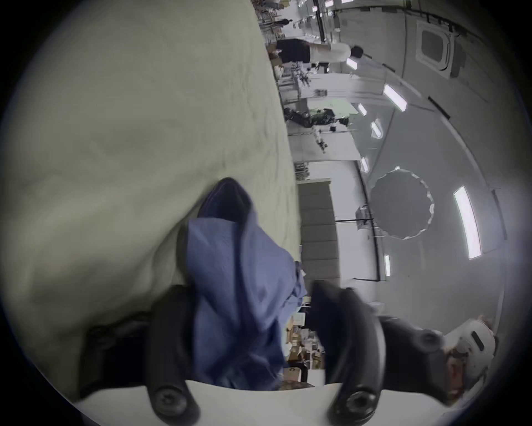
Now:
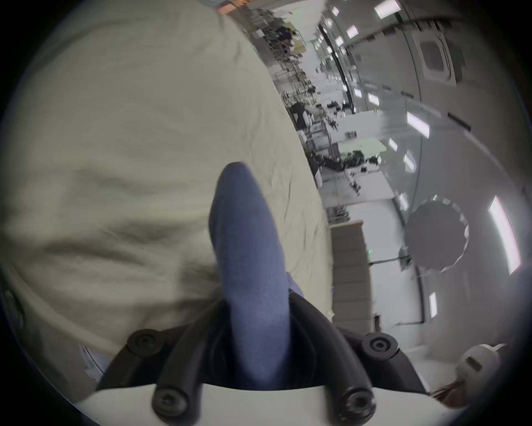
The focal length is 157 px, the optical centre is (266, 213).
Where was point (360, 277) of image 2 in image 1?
[329, 236]
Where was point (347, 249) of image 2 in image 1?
[315, 207]
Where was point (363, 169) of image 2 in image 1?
[332, 128]
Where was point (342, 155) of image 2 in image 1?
[311, 111]
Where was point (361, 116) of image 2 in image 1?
[335, 77]
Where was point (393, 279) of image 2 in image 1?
[350, 235]
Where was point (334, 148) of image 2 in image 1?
[302, 103]
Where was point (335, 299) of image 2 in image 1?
[304, 257]
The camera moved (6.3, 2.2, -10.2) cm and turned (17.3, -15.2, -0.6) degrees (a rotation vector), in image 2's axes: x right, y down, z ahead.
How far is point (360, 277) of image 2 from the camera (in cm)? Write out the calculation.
In image 1: (329, 236)
Lens distortion: too large to triangulate
Depth by eye ≈ 112.8 cm
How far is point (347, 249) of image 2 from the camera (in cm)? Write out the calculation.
In image 1: (315, 207)
Lens distortion: too large to triangulate
Depth by eye ≈ 135.8 cm
